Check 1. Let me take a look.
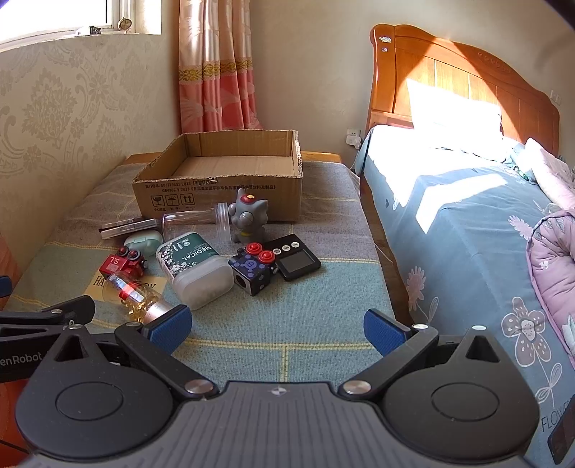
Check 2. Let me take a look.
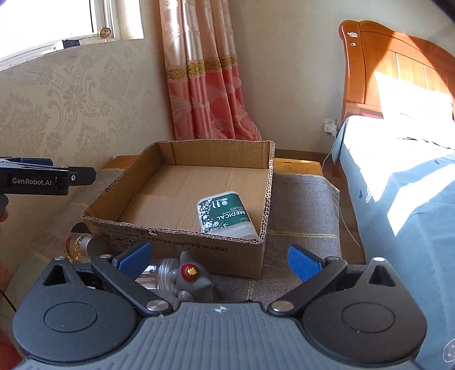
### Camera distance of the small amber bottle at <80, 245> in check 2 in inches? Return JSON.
{"result_in": 10.3}

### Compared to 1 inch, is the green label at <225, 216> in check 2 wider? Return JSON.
{"result": true}

